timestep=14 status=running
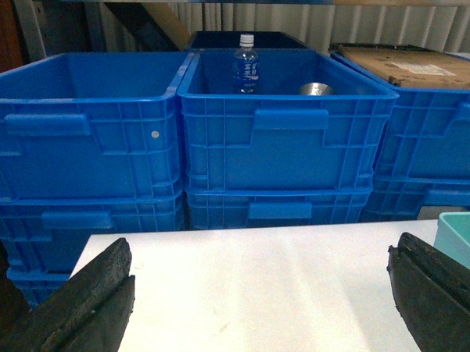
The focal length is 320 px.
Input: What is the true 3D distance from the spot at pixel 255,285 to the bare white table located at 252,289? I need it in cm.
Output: 0.8 centimetres
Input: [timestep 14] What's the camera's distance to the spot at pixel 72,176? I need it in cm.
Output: 45.7 centimetres
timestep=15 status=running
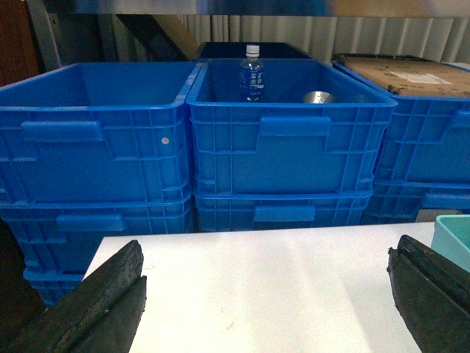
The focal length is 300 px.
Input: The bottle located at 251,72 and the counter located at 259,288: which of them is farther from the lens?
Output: the bottle
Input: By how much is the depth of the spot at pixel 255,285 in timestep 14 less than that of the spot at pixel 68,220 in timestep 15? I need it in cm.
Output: 7.1 centimetres
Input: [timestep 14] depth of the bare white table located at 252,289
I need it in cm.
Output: 40.7 centimetres
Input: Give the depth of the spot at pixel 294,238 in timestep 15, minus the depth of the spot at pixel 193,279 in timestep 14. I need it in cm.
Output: 7.0 centimetres
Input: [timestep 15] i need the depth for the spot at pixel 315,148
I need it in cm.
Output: 47.0 centimetres
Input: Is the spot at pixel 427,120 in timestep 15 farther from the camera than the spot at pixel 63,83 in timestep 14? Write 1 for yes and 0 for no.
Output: 0
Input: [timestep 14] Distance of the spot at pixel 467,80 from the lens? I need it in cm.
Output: 58.2 centimetres
